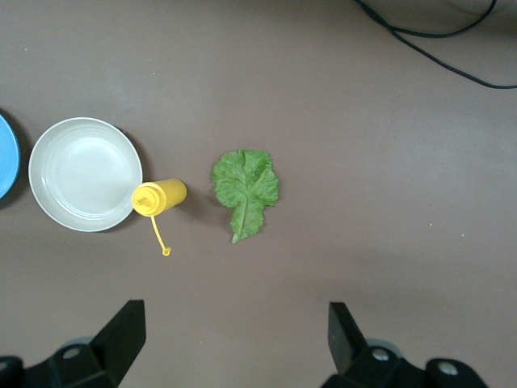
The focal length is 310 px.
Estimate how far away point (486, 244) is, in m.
0.58
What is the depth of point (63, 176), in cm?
56.0
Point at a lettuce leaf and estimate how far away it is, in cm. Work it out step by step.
Location: (245, 179)
Opposite edges: (235, 151), (260, 226)
Apparent span = √((260 - 235)² + (226 - 151)²) = 79 px
Physical span ≈ 14.2 cm
Distance from the camera = focal length · physical span / apparent span = 310 · 14.2 / 79 = 55.7 cm
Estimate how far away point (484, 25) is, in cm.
53.8
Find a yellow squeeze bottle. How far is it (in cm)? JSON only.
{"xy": [153, 197], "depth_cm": 42.2}
